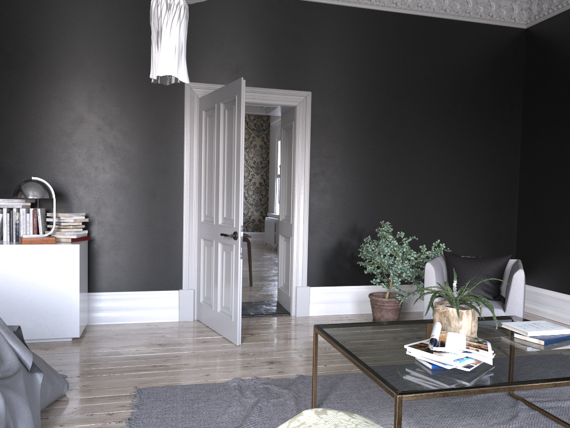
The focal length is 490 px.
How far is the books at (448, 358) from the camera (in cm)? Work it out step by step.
Edges: (410, 355), (482, 360)
Physical size ≈ 34.1 cm
Apparent size = sqrt((482 - 410)^2 + (360 - 355)^2) = 72 px
Depth = focal length * physical size / apparent size = 490 * 34.1 / 72 = 232.1 cm
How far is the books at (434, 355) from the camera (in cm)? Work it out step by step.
Edges: (404, 345), (464, 357)
Physical size ≈ 29.2 cm
Apparent size = sqrt((464 - 404)^2 + (357 - 345)^2) = 61 px
Depth = focal length * physical size / apparent size = 490 * 29.2 / 61 = 234.6 cm
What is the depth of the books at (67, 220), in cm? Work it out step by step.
Edges: (46, 220), (89, 220)
Physical size ≈ 41.0 cm
Apparent size = 89 - 46 = 43 px
Depth = focal length * physical size / apparent size = 490 * 41.0 / 43 = 467.2 cm
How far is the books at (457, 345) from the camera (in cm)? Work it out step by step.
Edges: (430, 346), (492, 362)
Physical size ≈ 30.8 cm
Apparent size = sqrt((492 - 430)^2 + (362 - 346)^2) = 64 px
Depth = focal length * physical size / apparent size = 490 * 30.8 / 64 = 235.8 cm
